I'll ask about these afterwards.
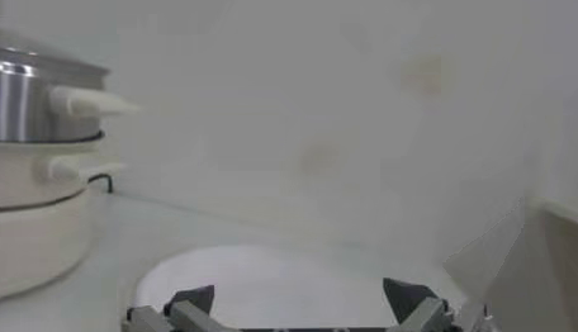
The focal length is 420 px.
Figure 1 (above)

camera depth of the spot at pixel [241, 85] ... 72.7 cm.
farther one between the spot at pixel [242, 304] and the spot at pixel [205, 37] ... The spot at pixel [205, 37].
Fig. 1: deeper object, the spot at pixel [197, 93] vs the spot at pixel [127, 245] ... The spot at pixel [197, 93].
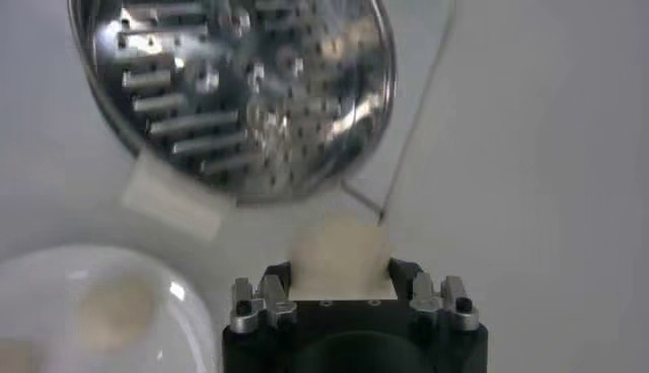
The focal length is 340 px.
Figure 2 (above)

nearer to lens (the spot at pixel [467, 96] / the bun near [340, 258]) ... The bun near [340, 258].
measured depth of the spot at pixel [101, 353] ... 40.2 cm.
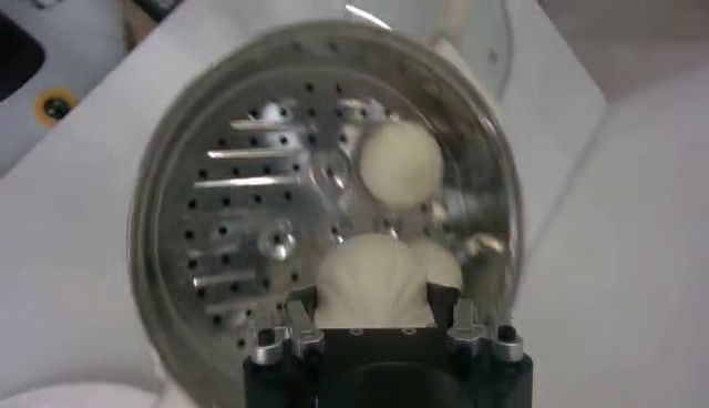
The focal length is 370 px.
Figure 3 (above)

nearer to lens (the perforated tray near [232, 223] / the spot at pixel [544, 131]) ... The perforated tray near [232, 223].
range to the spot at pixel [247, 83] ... 28.5 cm.
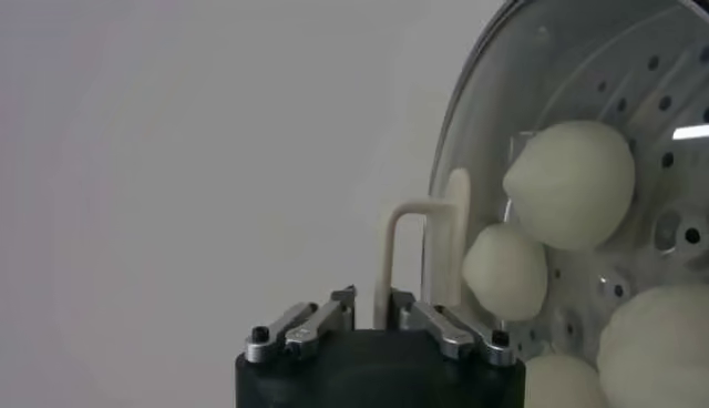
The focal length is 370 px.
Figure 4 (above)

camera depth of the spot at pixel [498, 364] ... 14.7 cm.
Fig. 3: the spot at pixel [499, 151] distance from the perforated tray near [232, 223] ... 23.1 cm.
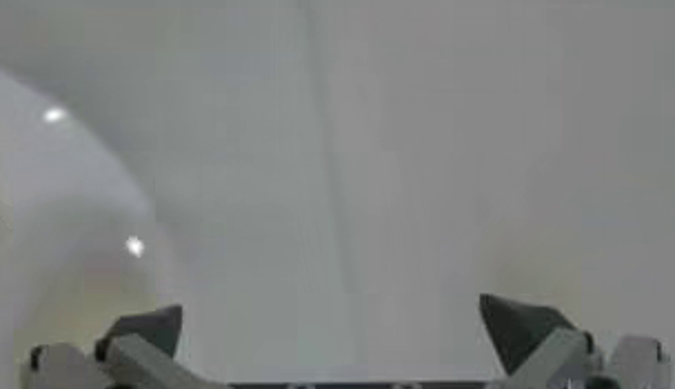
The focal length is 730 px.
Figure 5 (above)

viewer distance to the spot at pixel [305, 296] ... 52.3 cm.
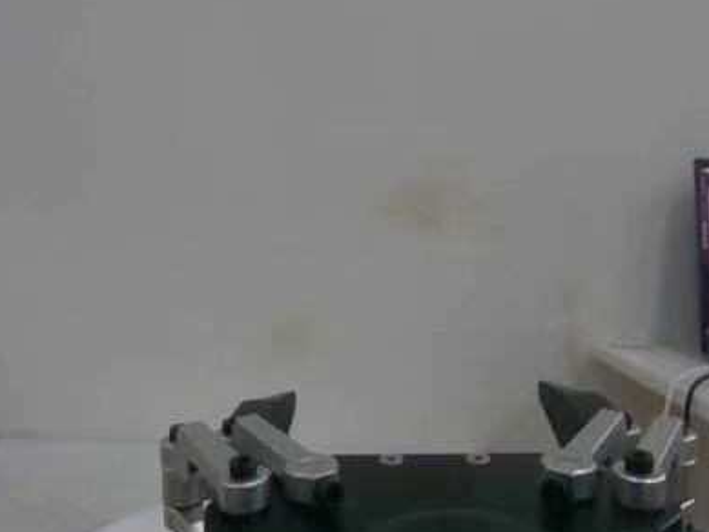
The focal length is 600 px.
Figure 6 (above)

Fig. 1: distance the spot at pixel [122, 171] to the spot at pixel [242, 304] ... 42.8 cm.
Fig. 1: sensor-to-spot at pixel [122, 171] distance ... 75.9 cm.
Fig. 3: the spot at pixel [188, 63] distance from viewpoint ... 41.3 cm.
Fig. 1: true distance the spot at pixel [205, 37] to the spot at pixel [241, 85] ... 10.1 cm.
